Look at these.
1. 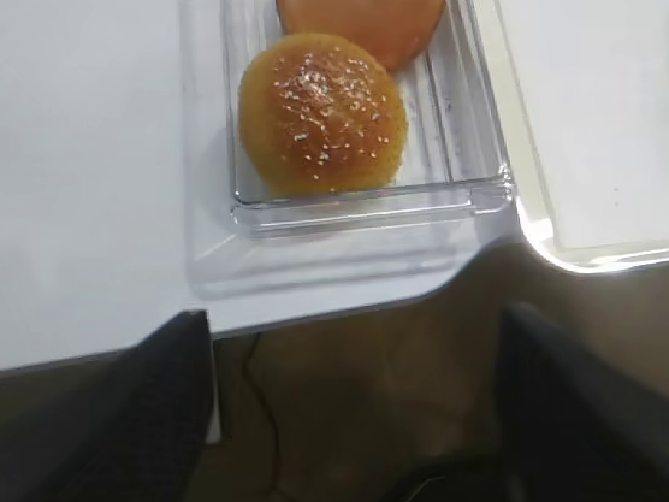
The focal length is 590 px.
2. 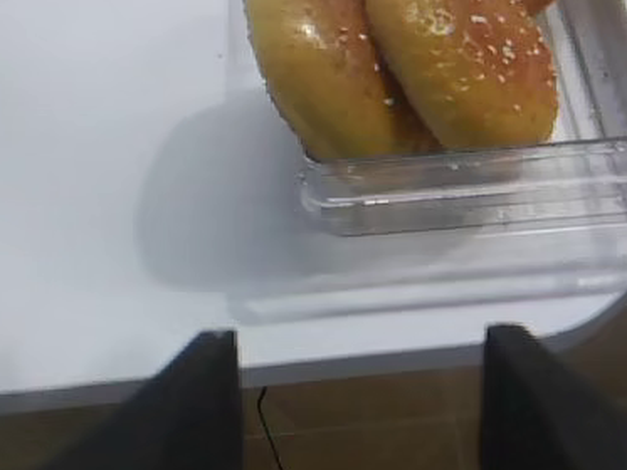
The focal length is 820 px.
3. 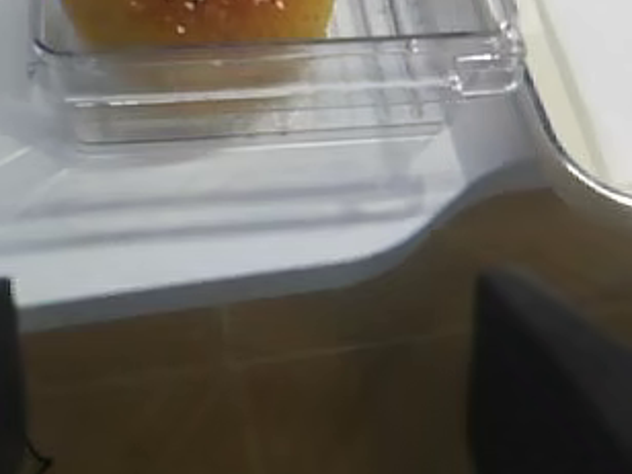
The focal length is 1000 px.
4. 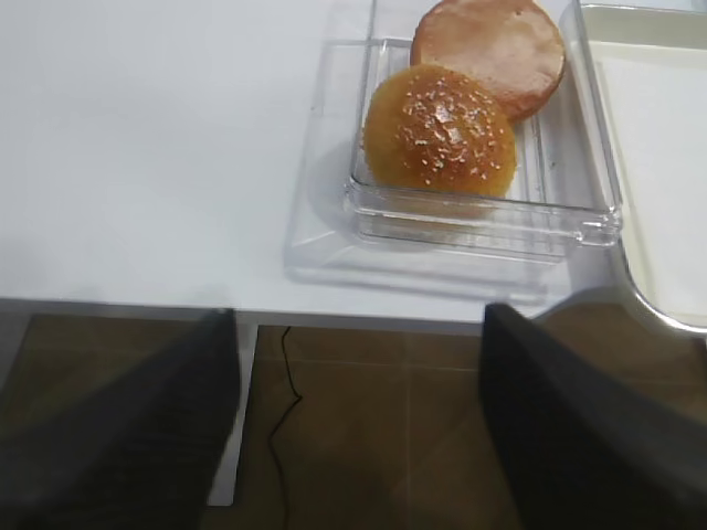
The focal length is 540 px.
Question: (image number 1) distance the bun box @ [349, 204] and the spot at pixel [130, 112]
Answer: about 15.6 centimetres

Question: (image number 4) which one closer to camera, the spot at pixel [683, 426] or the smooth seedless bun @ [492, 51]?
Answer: the spot at pixel [683, 426]

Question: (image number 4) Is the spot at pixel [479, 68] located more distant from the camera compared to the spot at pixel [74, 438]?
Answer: yes

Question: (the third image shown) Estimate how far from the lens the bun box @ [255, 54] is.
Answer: about 26.3 centimetres

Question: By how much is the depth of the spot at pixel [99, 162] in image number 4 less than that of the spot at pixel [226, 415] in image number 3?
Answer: 74.5 centimetres

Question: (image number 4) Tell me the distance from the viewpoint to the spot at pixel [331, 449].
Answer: about 98.9 centimetres

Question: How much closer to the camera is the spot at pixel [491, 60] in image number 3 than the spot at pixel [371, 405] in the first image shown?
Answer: 77.1 centimetres

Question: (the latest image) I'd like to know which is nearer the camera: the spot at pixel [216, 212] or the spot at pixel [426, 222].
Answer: the spot at pixel [426, 222]

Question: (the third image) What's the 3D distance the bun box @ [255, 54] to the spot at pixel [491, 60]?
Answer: about 6.8 centimetres

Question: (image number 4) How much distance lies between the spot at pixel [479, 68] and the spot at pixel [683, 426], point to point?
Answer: about 30.1 centimetres

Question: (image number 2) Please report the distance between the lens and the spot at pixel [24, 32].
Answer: about 38.1 centimetres

